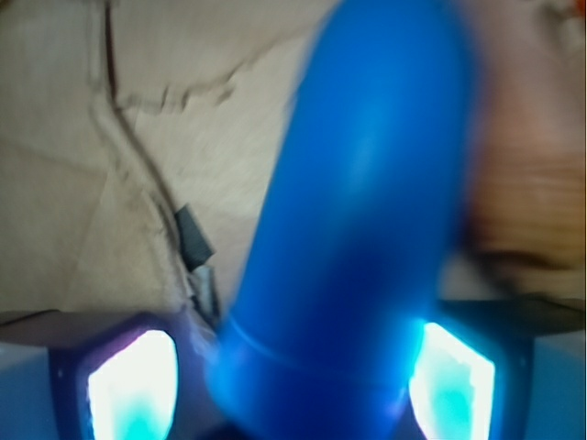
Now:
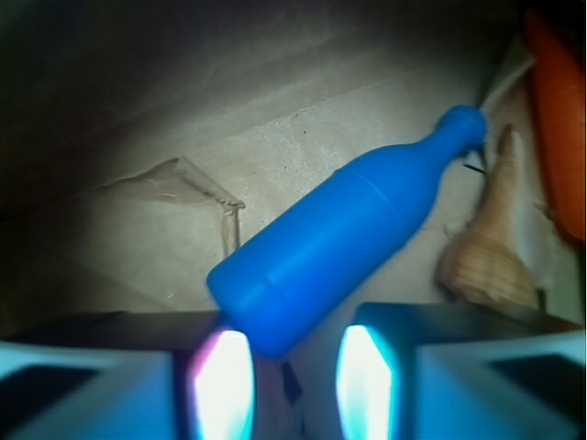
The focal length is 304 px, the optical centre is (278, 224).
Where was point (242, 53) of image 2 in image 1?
out of view
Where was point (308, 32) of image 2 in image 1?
out of view
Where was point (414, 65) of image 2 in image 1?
out of view
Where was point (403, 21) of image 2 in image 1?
out of view
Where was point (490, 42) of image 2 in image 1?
out of view
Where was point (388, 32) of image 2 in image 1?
out of view
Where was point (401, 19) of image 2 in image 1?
out of view
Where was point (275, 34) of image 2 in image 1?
out of view
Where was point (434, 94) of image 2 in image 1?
out of view
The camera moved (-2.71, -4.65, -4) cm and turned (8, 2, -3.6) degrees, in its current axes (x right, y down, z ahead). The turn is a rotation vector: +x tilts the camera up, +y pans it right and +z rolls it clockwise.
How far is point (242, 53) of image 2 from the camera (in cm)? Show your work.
In image 1: out of view, so can't triangulate
Depth ≈ 11.6 cm
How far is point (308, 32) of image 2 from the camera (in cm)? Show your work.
In image 1: out of view, so can't triangulate
Depth ≈ 11.7 cm
